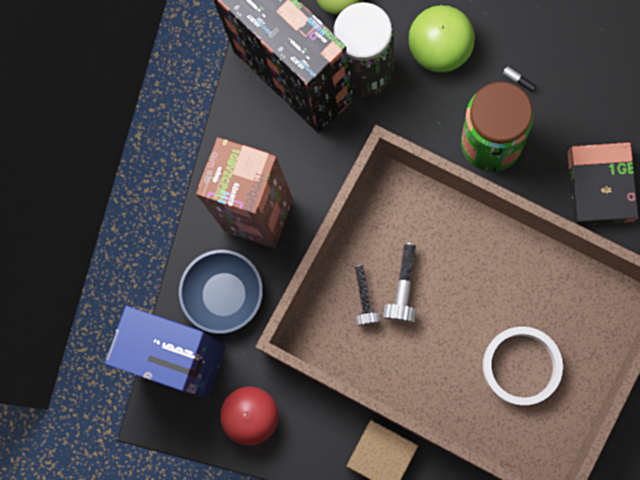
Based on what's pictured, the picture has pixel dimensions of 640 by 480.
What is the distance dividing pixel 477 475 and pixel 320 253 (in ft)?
1.058

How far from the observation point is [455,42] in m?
1.388

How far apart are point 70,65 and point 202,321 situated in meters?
0.615

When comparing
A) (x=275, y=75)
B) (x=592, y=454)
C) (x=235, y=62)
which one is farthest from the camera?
(x=235, y=62)

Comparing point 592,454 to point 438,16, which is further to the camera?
point 438,16

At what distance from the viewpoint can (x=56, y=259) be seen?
77.33 inches

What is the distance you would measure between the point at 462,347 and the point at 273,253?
0.259 meters

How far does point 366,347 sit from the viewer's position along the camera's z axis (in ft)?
4.569

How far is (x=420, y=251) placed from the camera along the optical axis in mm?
1410

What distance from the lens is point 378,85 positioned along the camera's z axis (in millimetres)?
1416

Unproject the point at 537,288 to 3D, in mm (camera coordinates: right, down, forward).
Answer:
(264, 59, 1392)

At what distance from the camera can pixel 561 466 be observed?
53.21 inches

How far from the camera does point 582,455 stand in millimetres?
1314

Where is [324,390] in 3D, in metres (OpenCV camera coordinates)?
(0.005, 0.182, 1.389)

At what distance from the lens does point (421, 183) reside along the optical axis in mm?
1426

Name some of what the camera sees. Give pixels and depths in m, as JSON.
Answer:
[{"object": "bowl", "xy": [220, 291], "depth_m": 1.416}]

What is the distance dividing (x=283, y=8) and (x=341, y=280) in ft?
1.124
